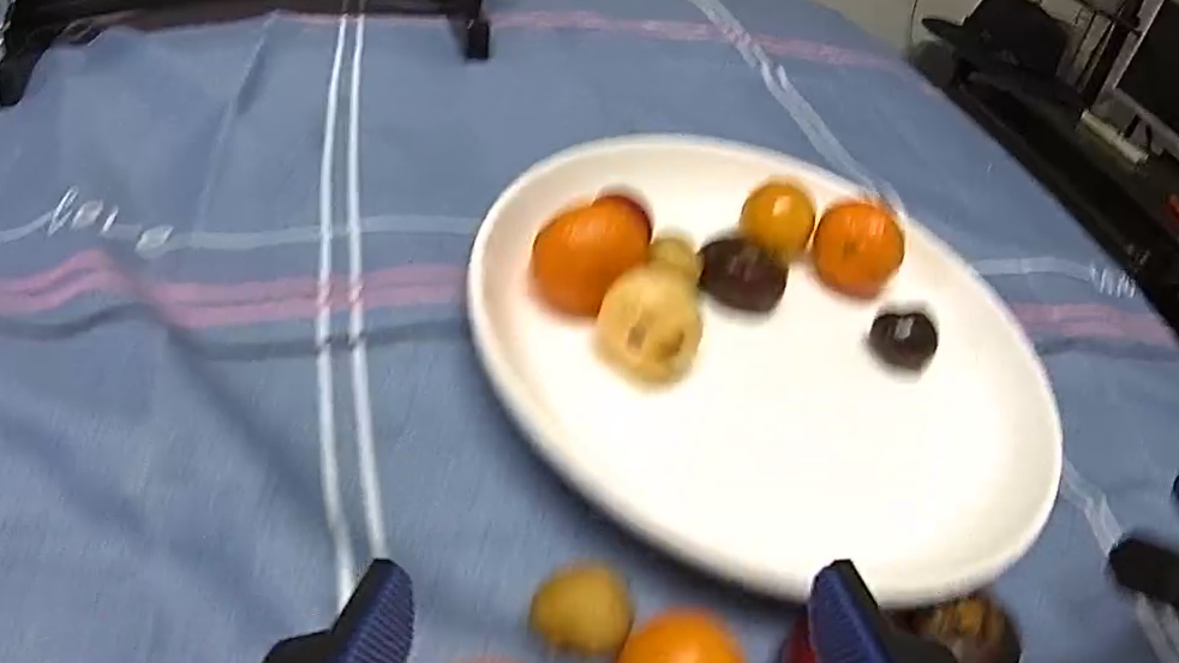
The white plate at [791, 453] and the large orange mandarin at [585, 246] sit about 10.9 centimeters from each other.
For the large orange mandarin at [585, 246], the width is 3.3 centimeters.
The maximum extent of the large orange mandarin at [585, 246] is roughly 4.9 centimeters.
